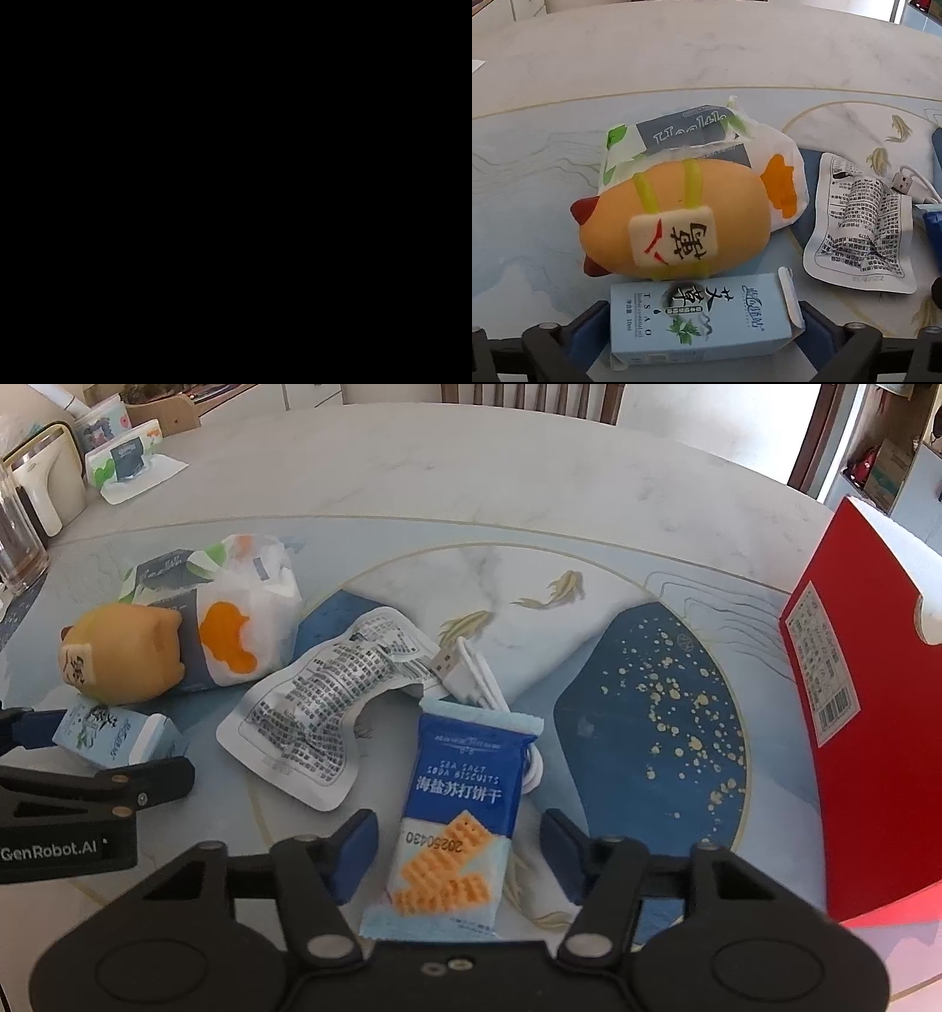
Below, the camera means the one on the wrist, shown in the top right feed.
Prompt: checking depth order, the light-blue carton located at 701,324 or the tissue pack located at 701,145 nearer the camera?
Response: the light-blue carton

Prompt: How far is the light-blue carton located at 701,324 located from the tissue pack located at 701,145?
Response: 0.082 metres

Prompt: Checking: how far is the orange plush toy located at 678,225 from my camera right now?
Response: 0.118 metres

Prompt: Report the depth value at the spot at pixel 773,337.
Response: 0.118 metres

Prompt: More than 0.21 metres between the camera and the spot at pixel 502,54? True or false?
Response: true

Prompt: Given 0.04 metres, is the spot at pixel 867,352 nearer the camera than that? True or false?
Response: false

